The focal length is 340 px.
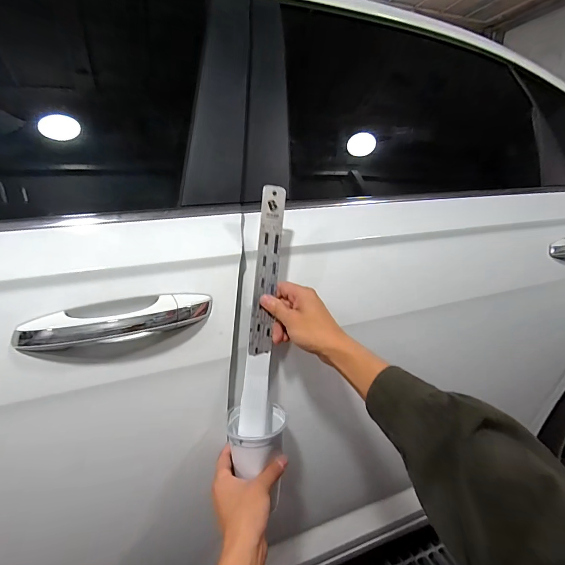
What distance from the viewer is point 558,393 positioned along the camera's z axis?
0.843m

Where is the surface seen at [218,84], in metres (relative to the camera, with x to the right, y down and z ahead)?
(-0.100, -0.311, 0.537)

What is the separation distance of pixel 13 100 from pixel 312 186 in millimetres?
1442

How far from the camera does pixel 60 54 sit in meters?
1.404

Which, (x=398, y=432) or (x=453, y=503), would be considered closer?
(x=453, y=503)

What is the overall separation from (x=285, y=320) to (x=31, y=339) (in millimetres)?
306

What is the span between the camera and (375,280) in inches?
25.07

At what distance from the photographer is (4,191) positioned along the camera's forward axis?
1863mm

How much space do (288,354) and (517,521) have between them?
0.323 meters

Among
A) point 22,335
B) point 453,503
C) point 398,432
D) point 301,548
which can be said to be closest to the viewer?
point 453,503

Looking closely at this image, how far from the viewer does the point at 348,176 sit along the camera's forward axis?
78.81 inches

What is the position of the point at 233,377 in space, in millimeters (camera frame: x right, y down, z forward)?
(-70, 136, 493)

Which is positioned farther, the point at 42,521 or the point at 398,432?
the point at 42,521

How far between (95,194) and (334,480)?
6.032 ft

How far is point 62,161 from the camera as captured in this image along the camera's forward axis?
65.81 inches

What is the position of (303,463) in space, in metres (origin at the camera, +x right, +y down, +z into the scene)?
(0.035, 0.299, 0.567)

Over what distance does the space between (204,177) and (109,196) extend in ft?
5.234

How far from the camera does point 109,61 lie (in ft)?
5.126

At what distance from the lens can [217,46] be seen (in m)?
0.547

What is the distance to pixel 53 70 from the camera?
4.656ft

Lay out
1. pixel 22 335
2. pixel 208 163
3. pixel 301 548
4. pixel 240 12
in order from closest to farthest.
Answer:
pixel 22 335
pixel 208 163
pixel 240 12
pixel 301 548

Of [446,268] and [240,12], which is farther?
[446,268]

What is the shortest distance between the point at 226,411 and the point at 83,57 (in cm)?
169.3
